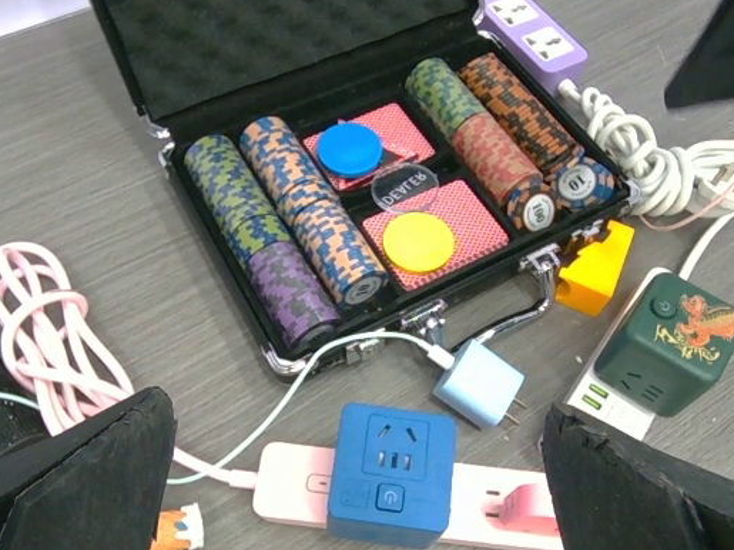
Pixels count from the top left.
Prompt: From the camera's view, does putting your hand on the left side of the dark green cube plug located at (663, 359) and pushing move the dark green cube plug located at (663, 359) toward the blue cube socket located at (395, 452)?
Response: no

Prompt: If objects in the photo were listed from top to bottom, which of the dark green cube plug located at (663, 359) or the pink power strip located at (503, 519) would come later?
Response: the pink power strip

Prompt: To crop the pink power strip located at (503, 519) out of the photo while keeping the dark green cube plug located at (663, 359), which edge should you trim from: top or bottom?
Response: bottom

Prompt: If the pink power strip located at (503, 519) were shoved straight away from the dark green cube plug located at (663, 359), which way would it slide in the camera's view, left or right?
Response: left

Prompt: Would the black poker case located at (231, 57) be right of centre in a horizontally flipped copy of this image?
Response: yes

